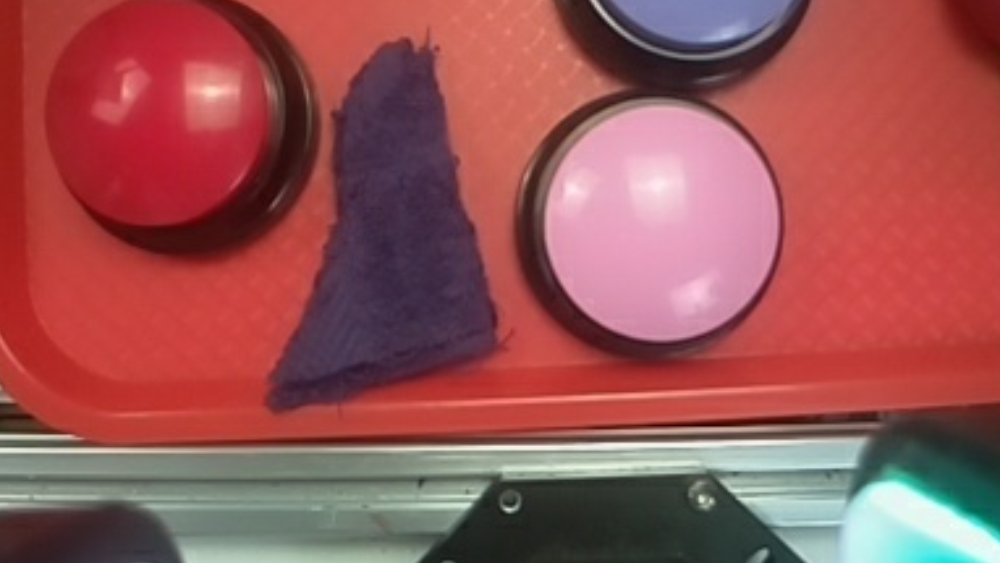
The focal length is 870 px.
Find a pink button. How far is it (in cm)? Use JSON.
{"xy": [655, 218], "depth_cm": 25.1}
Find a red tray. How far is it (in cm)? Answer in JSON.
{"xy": [964, 312], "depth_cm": 28.8}
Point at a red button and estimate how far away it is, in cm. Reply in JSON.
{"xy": [168, 113], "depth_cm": 24.9}
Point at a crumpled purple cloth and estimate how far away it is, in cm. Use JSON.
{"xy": [396, 236], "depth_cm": 26.9}
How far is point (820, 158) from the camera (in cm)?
28.8
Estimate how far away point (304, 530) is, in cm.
27.5
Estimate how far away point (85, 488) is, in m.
0.273
